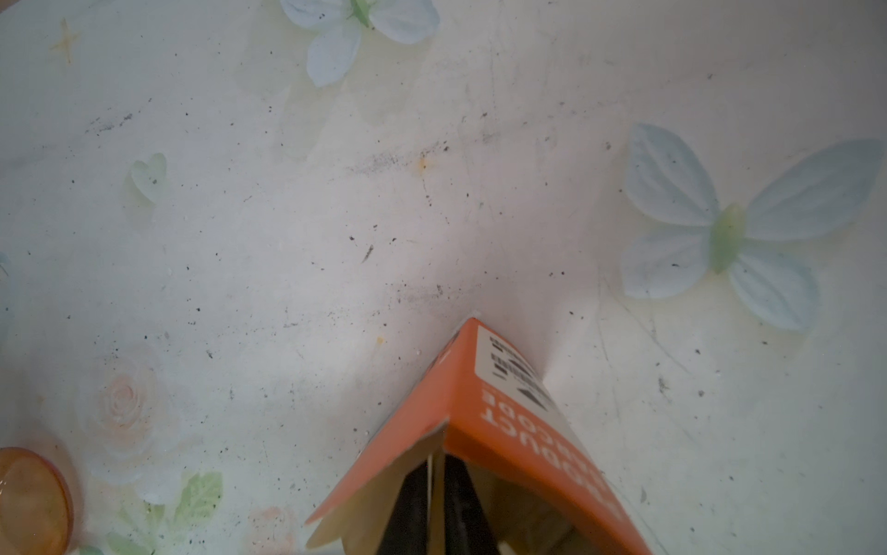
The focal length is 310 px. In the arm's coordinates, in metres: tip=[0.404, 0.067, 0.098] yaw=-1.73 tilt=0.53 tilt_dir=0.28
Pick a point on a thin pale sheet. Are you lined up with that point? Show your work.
Thin pale sheet: at (430, 490)
Spot straight below the gripper: (468, 387)
Offset right in the picture ~ 0.004 m
Offset up in the picture ~ 0.005 m, after correcting for the viewing angle (in raw pixels, the point is below the landing spot)
Picture right, in the arm's axes = (cos(yaw), sin(yaw)) = (cos(-1.73), sin(-1.73)) = (-0.159, -0.987)
Picture up, in the arm's axes = (-sin(yaw), cos(yaw)) = (0.987, -0.159)
Move = offset right * picture right + offset up * picture up = 0.004 * (-0.159, -0.987) + 0.005 * (0.987, -0.159) = (0.004, -0.005) m
Goal = tip + move = (0.404, 0.067) + (0.004, -0.005) = (0.408, 0.062) m
Length of the move = sqrt(0.004**2 + (-0.005)**2) = 0.006 m
Lined up (within 0.02 m)? 0.006 < 0.02, so yes
